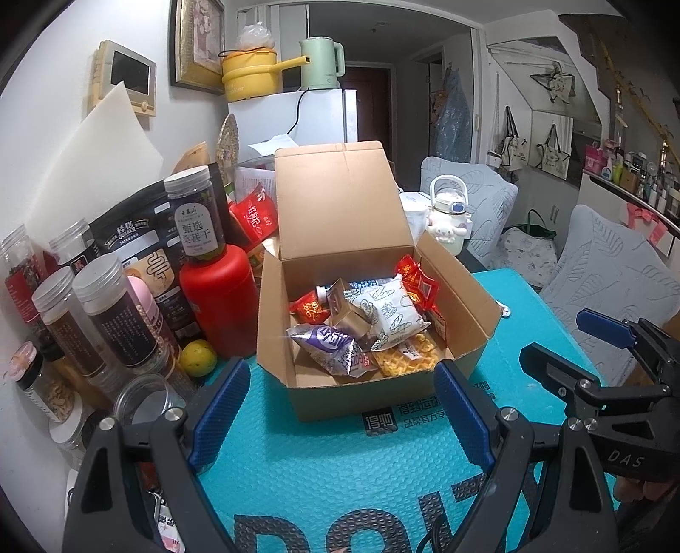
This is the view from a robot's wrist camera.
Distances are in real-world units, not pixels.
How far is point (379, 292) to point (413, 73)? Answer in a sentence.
The 3D distance between point (379, 292) and point (413, 73) comes to 138.6 inches.

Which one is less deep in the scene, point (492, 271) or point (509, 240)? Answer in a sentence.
The nearer to the camera, of point (492, 271) and point (509, 240), is point (492, 271).

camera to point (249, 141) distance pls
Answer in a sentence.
Point (249, 141) is at a depth of 34.3 inches.

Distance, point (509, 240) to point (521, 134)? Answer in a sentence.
distance from point (509, 240) to point (521, 134) is roughly 40.7 inches

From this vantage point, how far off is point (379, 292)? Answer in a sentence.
From where the picture was taken, point (379, 292) is about 13.4 inches away.

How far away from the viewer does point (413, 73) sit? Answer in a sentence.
In camera coordinates, point (413, 73) has a depth of 93.6 inches.

